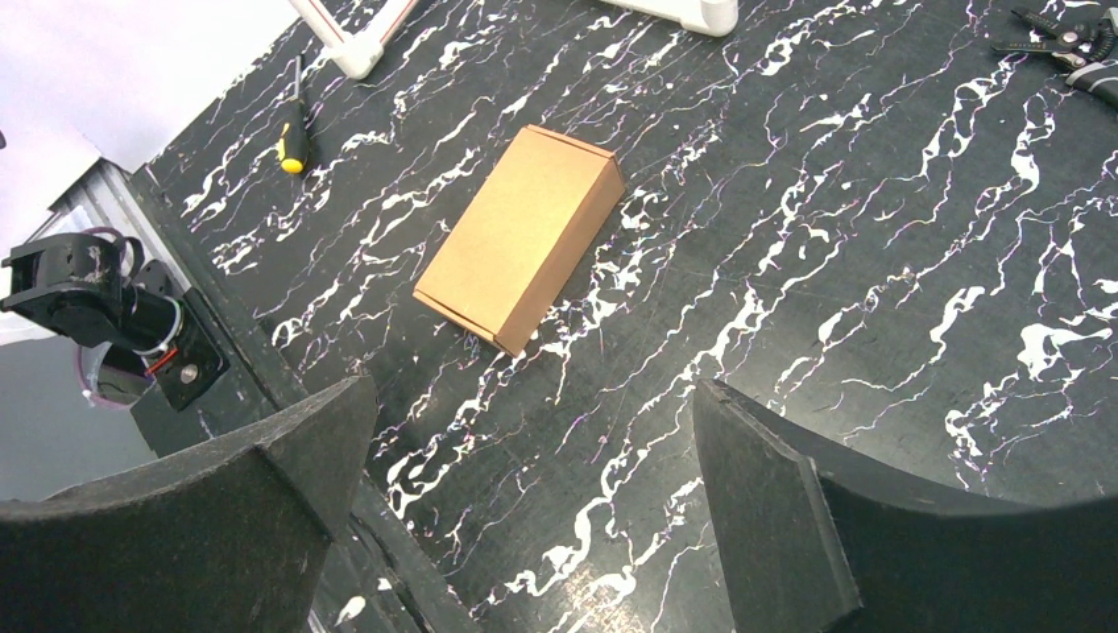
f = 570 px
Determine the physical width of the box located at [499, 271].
0.103 m
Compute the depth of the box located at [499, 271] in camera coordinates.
0.461 m
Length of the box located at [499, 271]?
0.182 m
